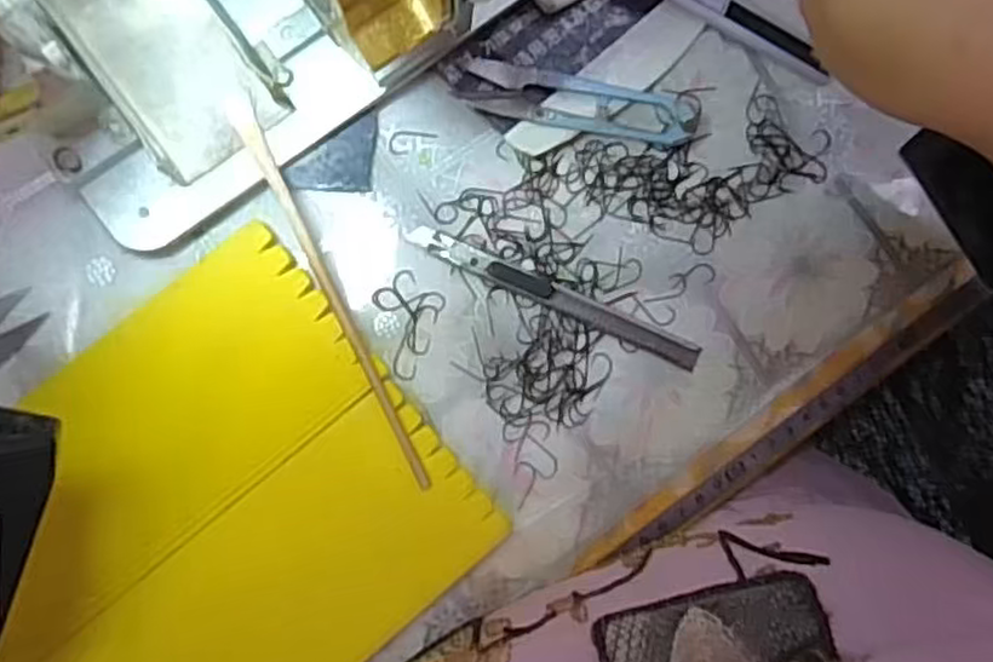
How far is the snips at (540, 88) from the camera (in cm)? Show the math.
Edges: (454, 80), (697, 126)
Actual span across the line of sight ≈ 10.3 cm
Span in the image = √((697 − 454)² + (126 − 80)²) = 247 px
Focal length ≈ 840 px
Distance from the camera = focal length × actual span ÷ span in the image = 840 × 10.3 ÷ 247 = 35.0 cm
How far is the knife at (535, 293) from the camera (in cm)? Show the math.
Edges: (405, 232), (697, 362)
Actual span across the line of sight ≈ 13.4 cm
Span in the image = √((697 − 405)² + (362 − 232)²) = 320 px
Distance from the camera = focal length × actual span ÷ span in the image = 840 × 13.4 ÷ 320 = 35.2 cm
